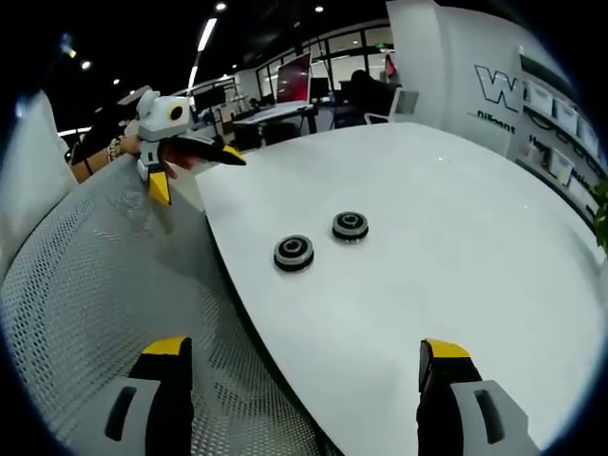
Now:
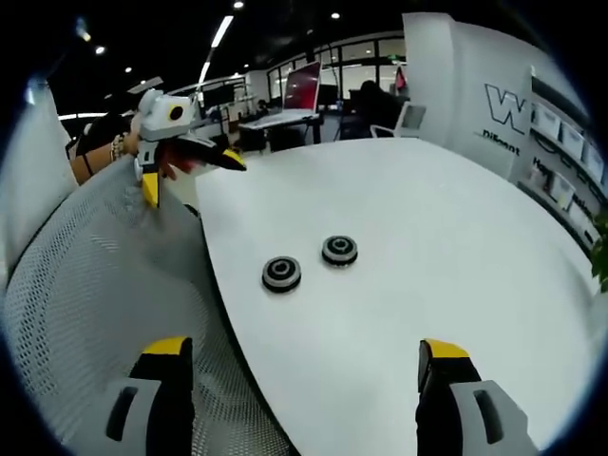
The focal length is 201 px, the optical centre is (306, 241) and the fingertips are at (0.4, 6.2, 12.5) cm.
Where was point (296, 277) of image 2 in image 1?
[309, 254]
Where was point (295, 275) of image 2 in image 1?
[308, 253]
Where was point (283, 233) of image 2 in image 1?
[289, 218]
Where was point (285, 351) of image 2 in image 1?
[304, 333]
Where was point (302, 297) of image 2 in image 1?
[316, 275]
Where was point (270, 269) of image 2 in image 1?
[281, 248]
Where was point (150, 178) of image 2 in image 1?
[157, 176]
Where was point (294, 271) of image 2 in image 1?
[306, 248]
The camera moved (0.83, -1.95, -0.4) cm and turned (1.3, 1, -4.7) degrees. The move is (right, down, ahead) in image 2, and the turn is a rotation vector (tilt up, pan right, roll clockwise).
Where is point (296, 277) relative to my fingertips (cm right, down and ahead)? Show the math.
In image 1: (309, 254)
Lens distortion: small
Corrected for the turn = (309, 254) rotated by (-1.3, -1, 4.7) degrees = (304, 259)
Shift in y = 259 - 277 = -18 px
Pixels from centre = 259 - 241 = 18 px
Depth = (focal length · move down - pixels from centre · move ahead) / shift = (201 · (-1.95) - 18 · (-0.4)) / (-18) = (-391.95 - (-7.2)) / (-18) = -384.75 / (-18) = 21.4 cm
Right of the camera = (x - centre x) · depth / focal length = (296 - 306) · 21.4 / 201 = -1.1 cm
Down from the camera = (y - centre y) · depth / focal length = (277 - 241) · 21.4 / 201 = 3.8 cm
Offset = (right, down, depth) - fingertips = (-1.1, 3.8, 21.4) - (0.4, 6.2, 12.5) = (-1.5, -2.4, 8.9) cm
Is that point where the fingertips would close? no
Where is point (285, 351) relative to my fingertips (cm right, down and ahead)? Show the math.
In image 1: (304, 333)
Lens distortion: too large to triangulate
Estimated depth ≈ 16.6 cm
Right of the camera ≈ -1.9 cm
Down from the camera ≈ 10.2 cm
Offset = (right, down, depth) - fingertips = (-1.9, 10.2, 16.6) - (0.4, 6.2, 12.5) = (-2.3, 4.0, 4.1) cm
Is that point where the fingertips would close? no
